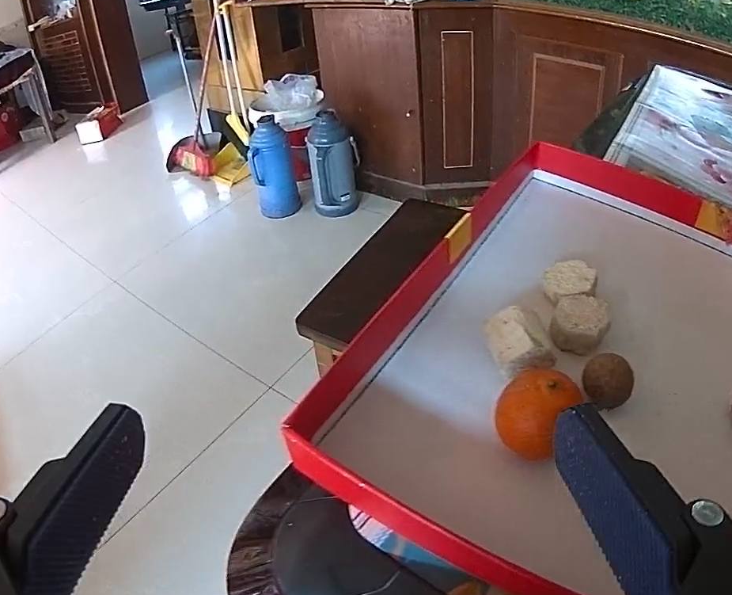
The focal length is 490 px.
Going straight from the surface at <301, 467> to the surface at <77, 348> covers 138.6 centimeters.
Looking at the surface at <184, 192> and the surface at <274, 419>, the camera sits closer to the surface at <274, 419>.
The distance between the lens and the surface at <301, 467> is 16.4 centimeters.
The depth of the surface at <572, 135> is 132.8 centimeters.
The distance between the camera and the surface at <462, 412> comes out to 18.6 centimeters.
The scene depth at the surface at <77, 348> is 126.5 centimeters.
